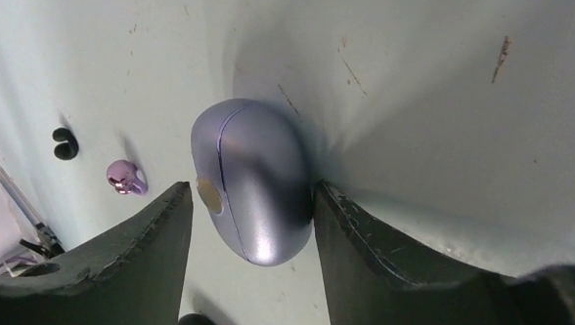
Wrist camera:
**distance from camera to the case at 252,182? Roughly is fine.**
Roughly 0.14 m.

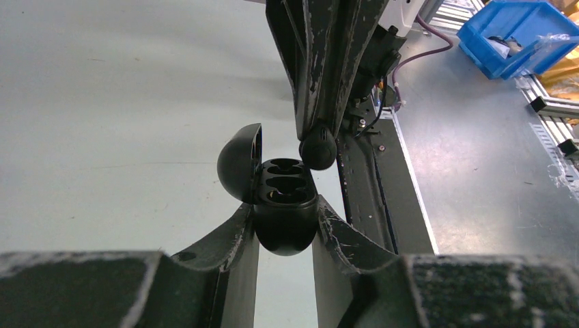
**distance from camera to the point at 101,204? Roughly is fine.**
Roughly 0.36 m.

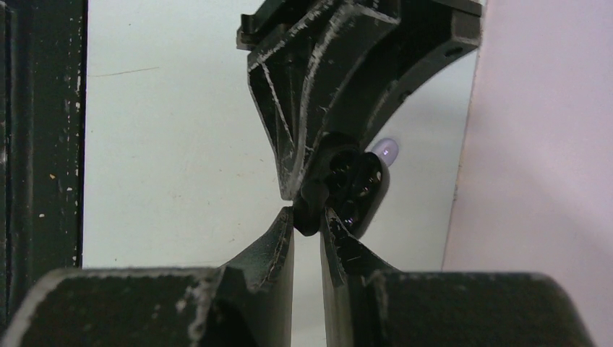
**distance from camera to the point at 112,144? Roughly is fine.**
Roughly 0.37 m.

